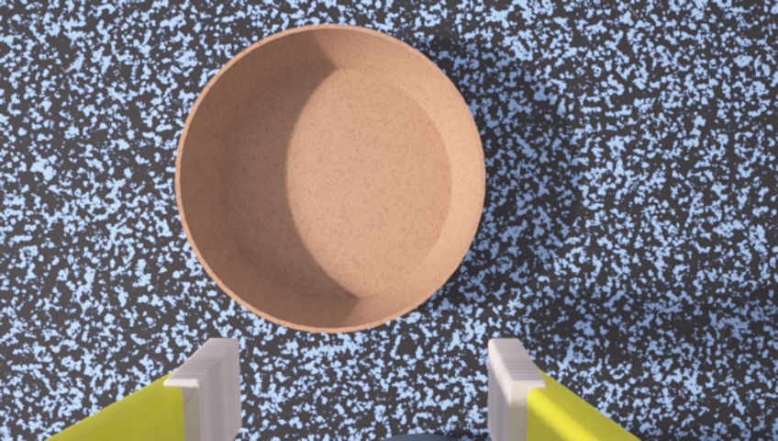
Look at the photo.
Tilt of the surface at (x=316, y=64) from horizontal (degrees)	67
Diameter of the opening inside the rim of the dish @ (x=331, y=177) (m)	0.097
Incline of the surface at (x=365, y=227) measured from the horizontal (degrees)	0
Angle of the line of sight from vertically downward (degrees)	3
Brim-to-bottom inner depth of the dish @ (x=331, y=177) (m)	0.023
